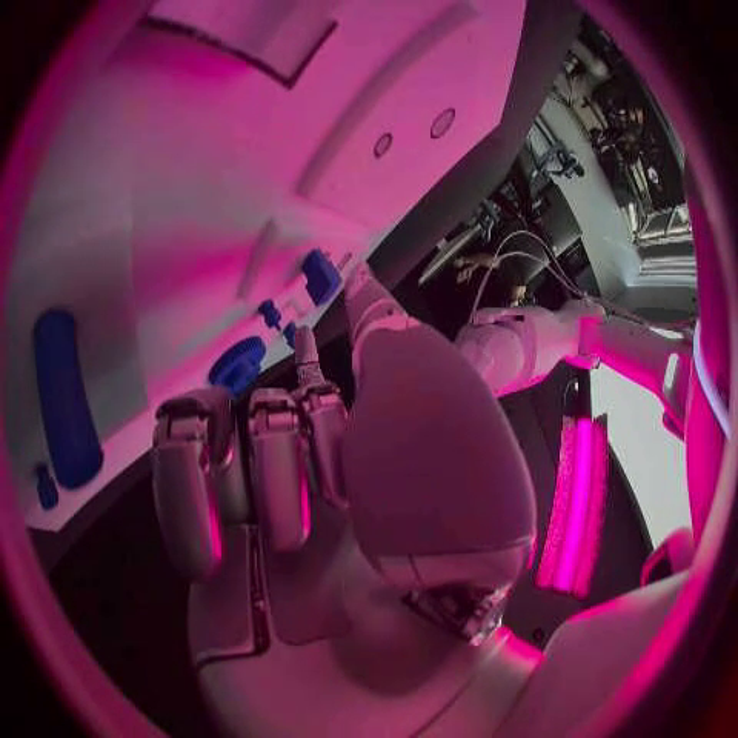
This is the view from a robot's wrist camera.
Query: Identify whichever of the surface at x=263, y=176 and the surface at x=320, y=242 lies farther from the camera.
Result: the surface at x=320, y=242
Query: The surface at x=325, y=160 and the surface at x=275, y=280: distance?
Result: 7.1 cm
Query: What is the direct line distance between the surface at x=263, y=176 and the surface at x=320, y=242?
Result: 6.9 cm
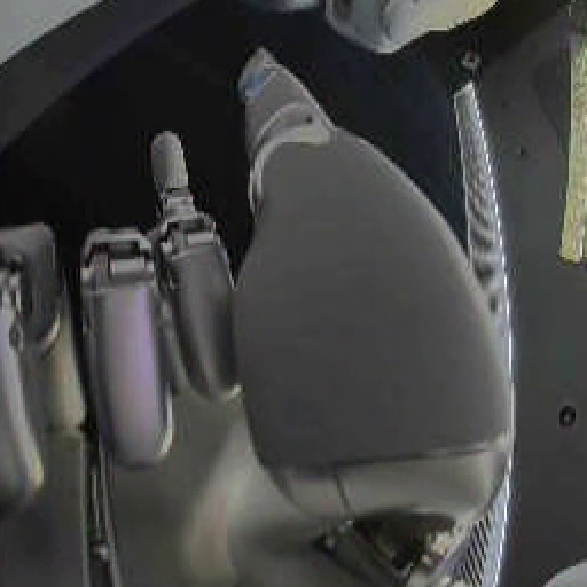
Query: Identify whichever of the surface at x=514, y=324 and the surface at x=429, y=106 lies farther from the camera.
Result: the surface at x=429, y=106
Query: The surface at x=152, y=8 and the surface at x=514, y=324: distance?
Result: 171.5 cm
Query: What is the direct line distance between the surface at x=505, y=292 and the surface at x=455, y=88?
Result: 157.6 cm
